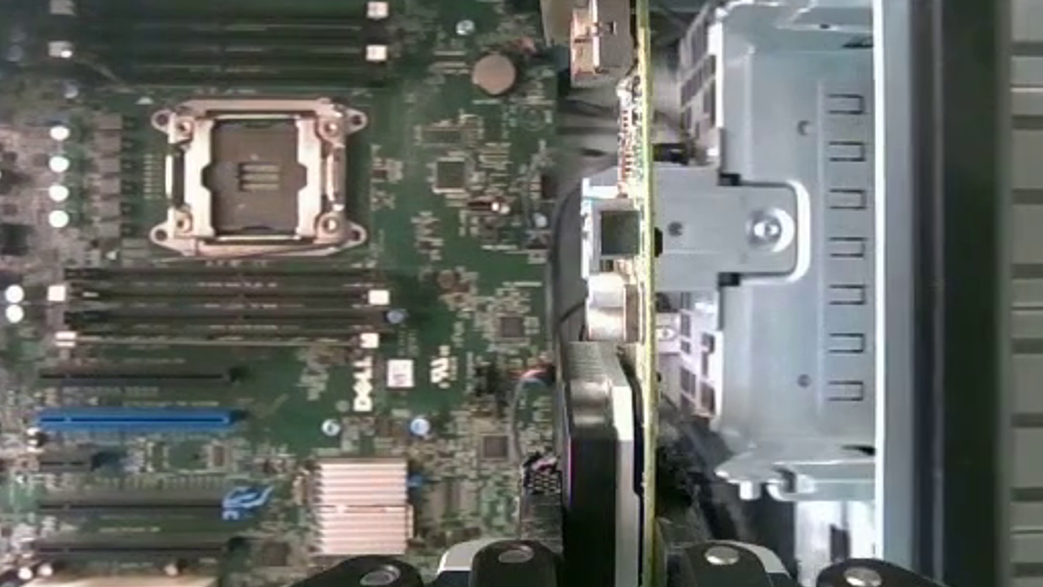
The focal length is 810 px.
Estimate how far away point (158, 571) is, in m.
0.383
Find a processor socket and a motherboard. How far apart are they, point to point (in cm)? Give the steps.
Processor socket: pixel (252, 166), depth ≈ 38.7 cm
Motherboard: pixel (248, 234), depth ≈ 38.6 cm
Offset in the image plane ≈ 3.3 cm
Depth offset = 38.7 - 38.6 = 0.1 cm
Distance = sqrt(offset in the image plane^2 + depth offset^2) = sqrt(3.3^2 + 0.1^2) = 3.3 cm
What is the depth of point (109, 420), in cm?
38.2
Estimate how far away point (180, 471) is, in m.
0.386
